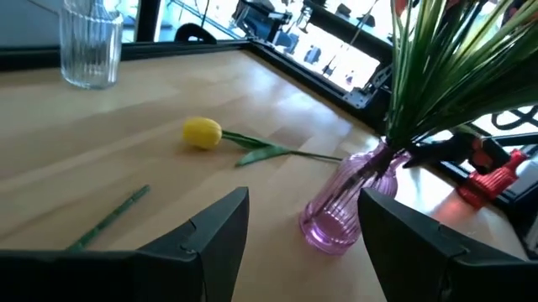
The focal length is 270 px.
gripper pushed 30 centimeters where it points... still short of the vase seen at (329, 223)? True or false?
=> false
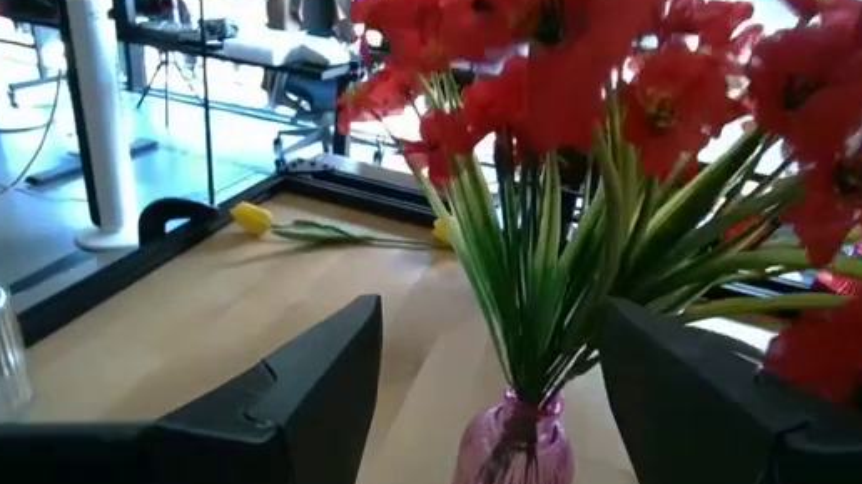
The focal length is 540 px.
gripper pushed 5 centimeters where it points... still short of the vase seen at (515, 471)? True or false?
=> true
